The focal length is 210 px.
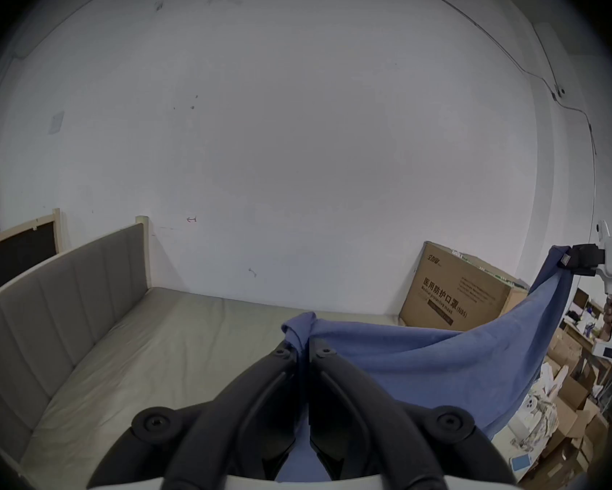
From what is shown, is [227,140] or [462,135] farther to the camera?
[462,135]

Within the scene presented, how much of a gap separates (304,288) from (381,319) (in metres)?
0.502

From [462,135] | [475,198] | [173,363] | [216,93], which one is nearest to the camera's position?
[173,363]

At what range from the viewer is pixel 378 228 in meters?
1.028

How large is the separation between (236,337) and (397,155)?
3.726 feet

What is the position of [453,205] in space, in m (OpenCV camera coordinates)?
(0.907, -0.251, 1.051)

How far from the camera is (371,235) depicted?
1032 mm

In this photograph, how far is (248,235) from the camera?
0.952 metres

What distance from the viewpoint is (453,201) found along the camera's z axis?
3.419 feet

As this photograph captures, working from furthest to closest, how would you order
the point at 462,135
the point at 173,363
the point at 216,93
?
the point at 462,135
the point at 216,93
the point at 173,363

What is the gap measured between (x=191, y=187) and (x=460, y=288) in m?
1.338

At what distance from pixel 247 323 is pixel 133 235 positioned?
2.206 feet

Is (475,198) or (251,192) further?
(475,198)

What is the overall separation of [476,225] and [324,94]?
1.260 meters

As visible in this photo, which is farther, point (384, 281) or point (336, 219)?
point (384, 281)

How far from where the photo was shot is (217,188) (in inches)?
34.31

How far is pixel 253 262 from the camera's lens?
38.95 inches

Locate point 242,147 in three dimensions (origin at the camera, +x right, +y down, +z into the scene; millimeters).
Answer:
(-284, -442, 837)

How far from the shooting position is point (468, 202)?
3.475ft

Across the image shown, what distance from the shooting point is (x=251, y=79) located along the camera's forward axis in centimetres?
74.6

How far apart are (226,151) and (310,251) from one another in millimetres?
625

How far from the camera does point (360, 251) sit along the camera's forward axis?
1.050m

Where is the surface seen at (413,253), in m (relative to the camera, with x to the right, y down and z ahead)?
(0.623, 0.045, 1.099)
